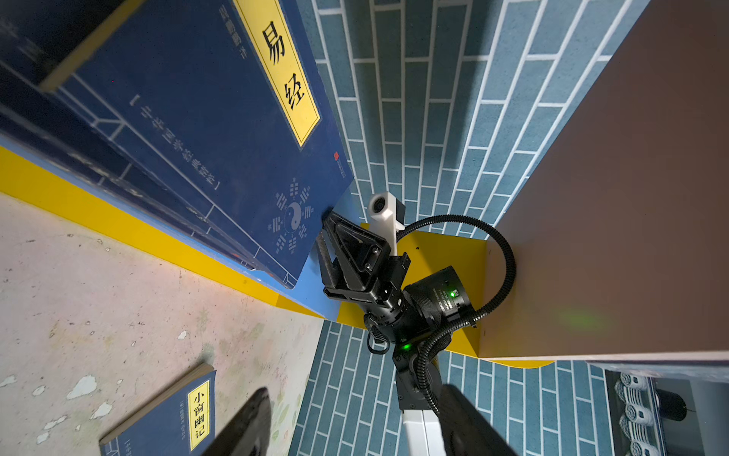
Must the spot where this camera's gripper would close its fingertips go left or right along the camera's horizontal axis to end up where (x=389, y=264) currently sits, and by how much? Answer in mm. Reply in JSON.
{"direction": "right", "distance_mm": 36}

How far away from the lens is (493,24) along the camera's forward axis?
323mm

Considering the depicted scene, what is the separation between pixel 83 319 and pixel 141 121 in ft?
0.77

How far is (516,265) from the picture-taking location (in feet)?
1.02

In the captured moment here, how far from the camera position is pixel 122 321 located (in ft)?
0.86

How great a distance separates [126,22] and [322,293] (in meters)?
0.34

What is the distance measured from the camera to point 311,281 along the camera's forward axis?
0.35 m

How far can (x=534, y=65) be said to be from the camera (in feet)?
1.15

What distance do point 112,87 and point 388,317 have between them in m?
0.25

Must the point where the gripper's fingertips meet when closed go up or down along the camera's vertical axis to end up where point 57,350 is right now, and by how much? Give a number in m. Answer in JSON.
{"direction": "down", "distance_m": 0.028}

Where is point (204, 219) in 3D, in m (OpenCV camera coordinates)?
(-0.079, -0.014, 0.135)

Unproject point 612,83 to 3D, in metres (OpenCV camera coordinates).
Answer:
(0.192, -0.115, 0.191)

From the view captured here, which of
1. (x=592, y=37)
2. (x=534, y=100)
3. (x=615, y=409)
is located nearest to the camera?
(x=592, y=37)

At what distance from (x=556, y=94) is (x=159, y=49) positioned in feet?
1.58

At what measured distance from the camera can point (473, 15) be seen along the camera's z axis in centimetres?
32.0

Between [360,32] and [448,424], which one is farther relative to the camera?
[360,32]

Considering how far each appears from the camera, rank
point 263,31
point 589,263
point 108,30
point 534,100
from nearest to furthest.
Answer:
1. point 108,30
2. point 263,31
3. point 589,263
4. point 534,100

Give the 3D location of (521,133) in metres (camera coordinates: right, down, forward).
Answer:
(0.288, -0.185, 0.440)

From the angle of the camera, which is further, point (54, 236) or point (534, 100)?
point (534, 100)

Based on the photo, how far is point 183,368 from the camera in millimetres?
342

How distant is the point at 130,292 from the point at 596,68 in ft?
2.00

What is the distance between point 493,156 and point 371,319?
0.41 m

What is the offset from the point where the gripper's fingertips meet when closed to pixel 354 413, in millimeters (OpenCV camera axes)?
(1, 421, 694)

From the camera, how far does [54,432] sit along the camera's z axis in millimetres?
220

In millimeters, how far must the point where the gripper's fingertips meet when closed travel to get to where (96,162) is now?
125

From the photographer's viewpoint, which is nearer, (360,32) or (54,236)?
(54,236)

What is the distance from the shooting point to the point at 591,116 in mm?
209
